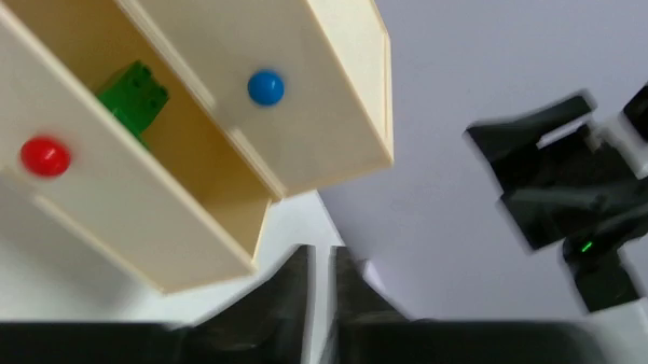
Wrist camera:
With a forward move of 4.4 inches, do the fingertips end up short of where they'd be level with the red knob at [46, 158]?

nope

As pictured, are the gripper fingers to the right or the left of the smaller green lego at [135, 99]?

right

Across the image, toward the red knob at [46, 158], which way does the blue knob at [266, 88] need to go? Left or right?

left

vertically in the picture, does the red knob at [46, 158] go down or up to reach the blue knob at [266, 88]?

up

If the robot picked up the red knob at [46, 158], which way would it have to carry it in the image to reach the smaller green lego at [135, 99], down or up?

up

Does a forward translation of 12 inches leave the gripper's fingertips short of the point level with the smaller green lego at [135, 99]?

nope

